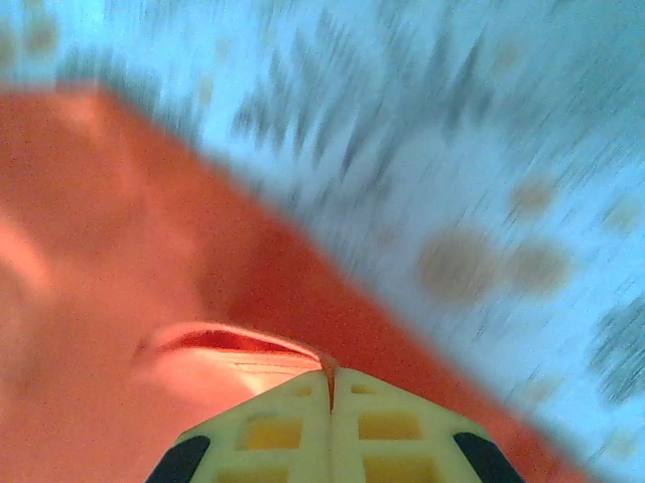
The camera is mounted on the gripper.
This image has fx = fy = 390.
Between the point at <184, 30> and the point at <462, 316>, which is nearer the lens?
the point at <462, 316>
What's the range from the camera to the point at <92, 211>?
10in
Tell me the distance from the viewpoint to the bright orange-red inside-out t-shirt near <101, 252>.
10in
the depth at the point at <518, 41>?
9in
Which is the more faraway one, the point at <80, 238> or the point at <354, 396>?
the point at <80, 238>
